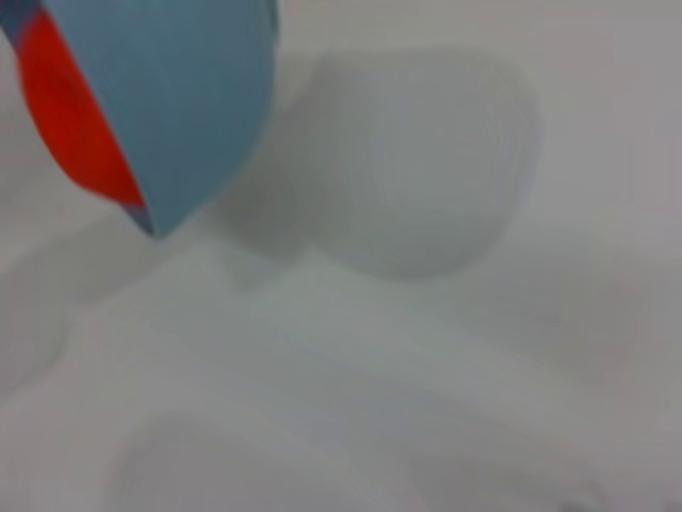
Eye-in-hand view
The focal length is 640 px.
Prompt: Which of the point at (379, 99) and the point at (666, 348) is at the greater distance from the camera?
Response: The point at (379, 99).

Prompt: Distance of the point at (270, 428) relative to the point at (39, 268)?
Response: Approximately 8.7 in.

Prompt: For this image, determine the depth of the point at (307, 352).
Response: Approximately 12.3 in.

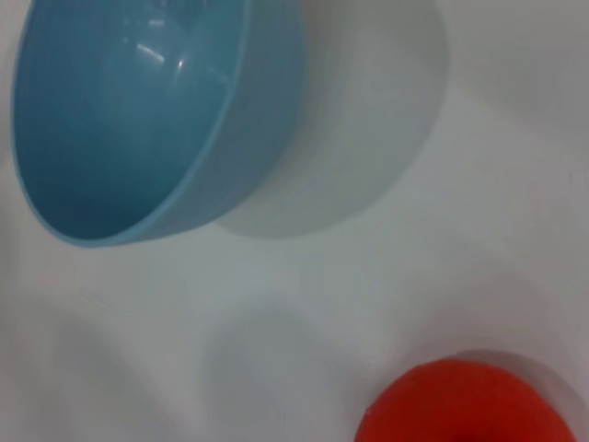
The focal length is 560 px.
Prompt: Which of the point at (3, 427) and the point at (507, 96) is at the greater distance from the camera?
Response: The point at (3, 427).

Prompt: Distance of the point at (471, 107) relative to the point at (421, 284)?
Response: Approximately 3.0 in.

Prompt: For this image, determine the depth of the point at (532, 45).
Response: Approximately 9.0 in.

